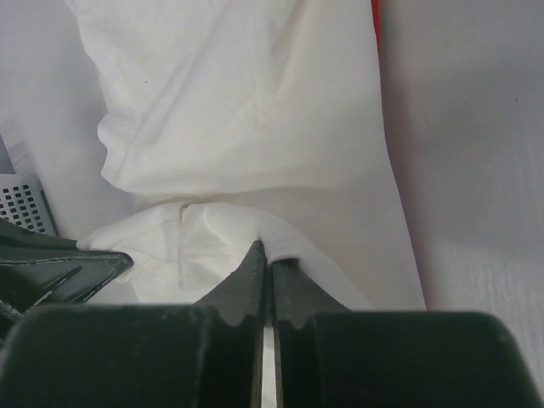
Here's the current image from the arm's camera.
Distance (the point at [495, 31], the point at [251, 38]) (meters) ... 0.11
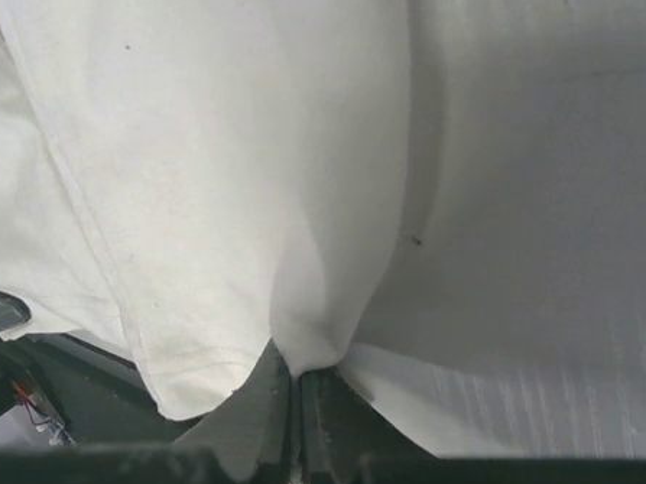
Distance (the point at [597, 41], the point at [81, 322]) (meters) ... 0.22
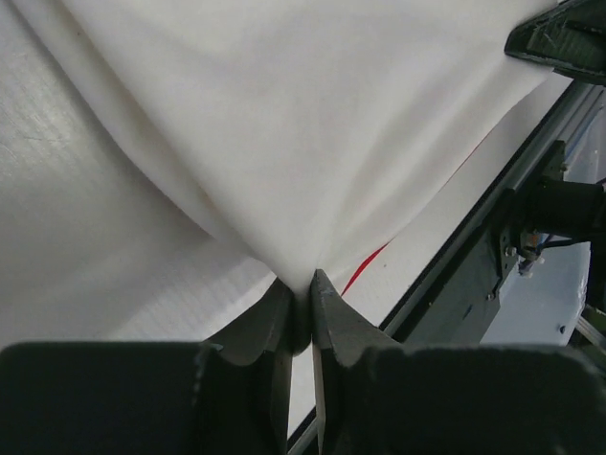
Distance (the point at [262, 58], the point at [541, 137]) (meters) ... 0.42
